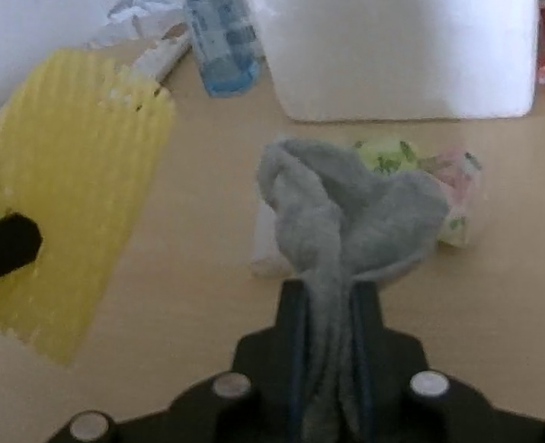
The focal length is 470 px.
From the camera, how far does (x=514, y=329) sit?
6.92 inches

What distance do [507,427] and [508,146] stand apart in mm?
223

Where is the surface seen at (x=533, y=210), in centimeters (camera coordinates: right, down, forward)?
(13.4, -0.3, 21.4)

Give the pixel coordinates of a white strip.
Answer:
(269, 242)

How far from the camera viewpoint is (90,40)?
1477 millimetres

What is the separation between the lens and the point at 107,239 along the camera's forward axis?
164mm

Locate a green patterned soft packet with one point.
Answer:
(451, 181)

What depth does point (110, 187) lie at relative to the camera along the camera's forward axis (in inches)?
6.47

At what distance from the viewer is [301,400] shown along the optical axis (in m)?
0.08

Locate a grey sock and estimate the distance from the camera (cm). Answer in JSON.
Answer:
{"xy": [347, 210], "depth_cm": 14.0}

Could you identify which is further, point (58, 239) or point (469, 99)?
point (469, 99)

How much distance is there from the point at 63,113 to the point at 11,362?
164 millimetres

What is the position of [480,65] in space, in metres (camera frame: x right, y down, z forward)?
(0.122, -0.091, 0.245)

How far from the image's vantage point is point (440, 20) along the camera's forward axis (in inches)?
9.17

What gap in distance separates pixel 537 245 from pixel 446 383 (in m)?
0.16

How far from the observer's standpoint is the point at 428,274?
209 millimetres

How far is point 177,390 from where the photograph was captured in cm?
20.1

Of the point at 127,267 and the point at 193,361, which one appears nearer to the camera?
the point at 193,361

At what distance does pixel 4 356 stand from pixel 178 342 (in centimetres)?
12.0
